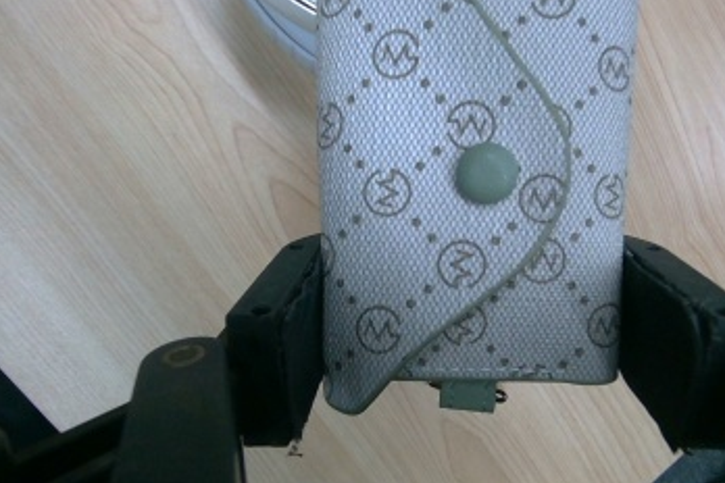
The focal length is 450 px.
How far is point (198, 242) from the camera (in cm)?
20.0
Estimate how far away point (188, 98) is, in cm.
19.6
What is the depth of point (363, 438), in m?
0.224
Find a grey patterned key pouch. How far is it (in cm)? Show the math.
Position in the image: (473, 182)
Edges: (323, 199), (621, 199)
Apparent span = 621 - 323 = 298 px
True span ~ 5.3 cm
Depth = focal length * true span / apparent span = 450 * 5.3 / 298 = 8.0 cm
